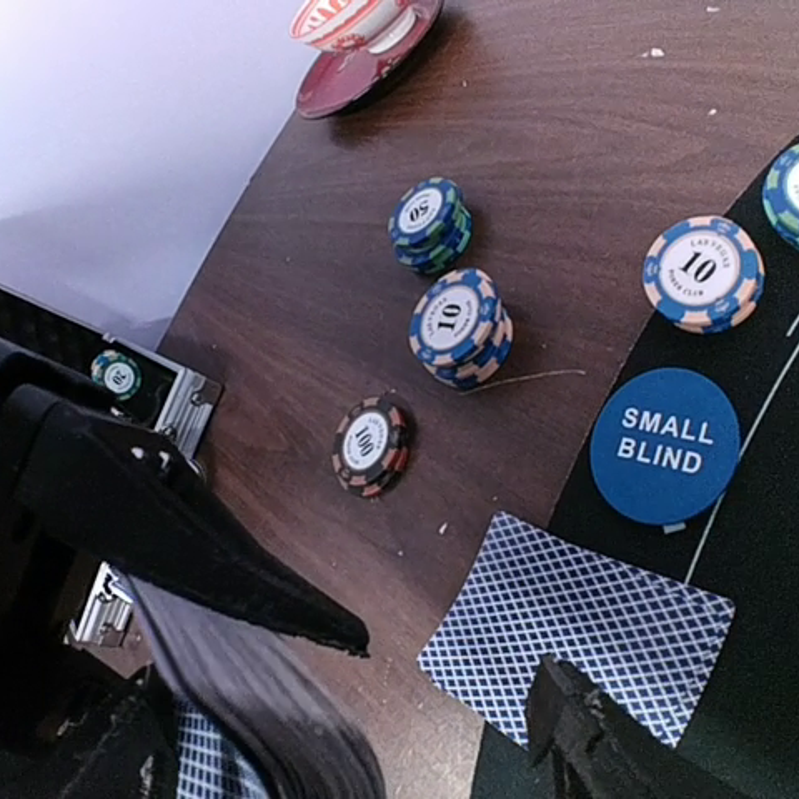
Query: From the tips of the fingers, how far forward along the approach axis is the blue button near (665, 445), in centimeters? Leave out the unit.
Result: 6.8
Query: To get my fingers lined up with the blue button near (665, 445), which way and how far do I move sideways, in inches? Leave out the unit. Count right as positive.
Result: +3.6
